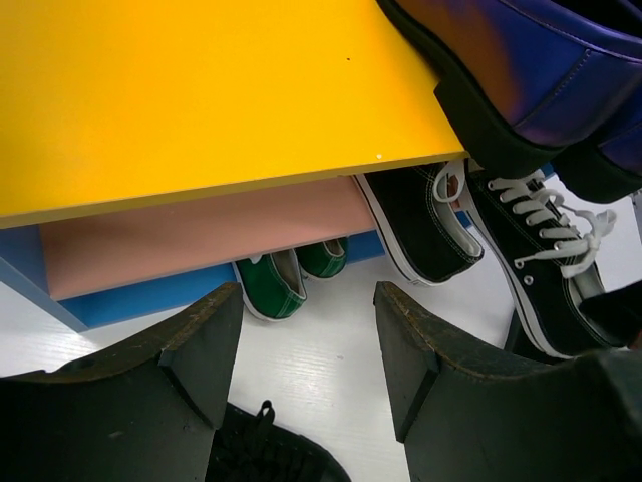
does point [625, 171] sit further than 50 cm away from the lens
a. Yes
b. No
b

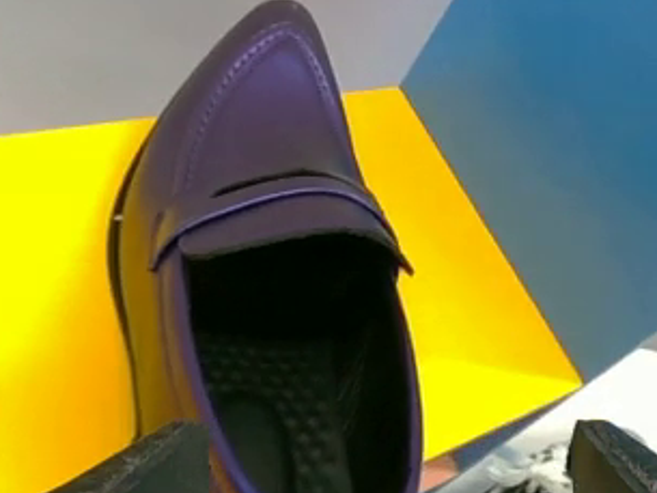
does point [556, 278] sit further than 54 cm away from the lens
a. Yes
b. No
b

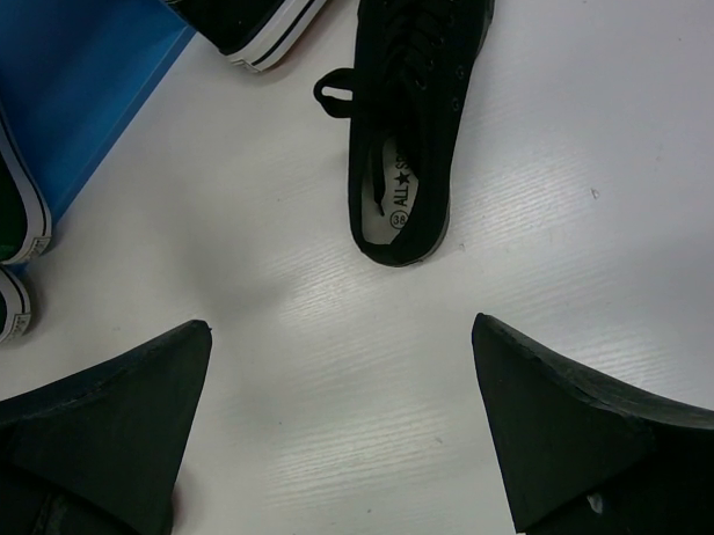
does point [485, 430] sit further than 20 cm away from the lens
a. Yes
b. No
a

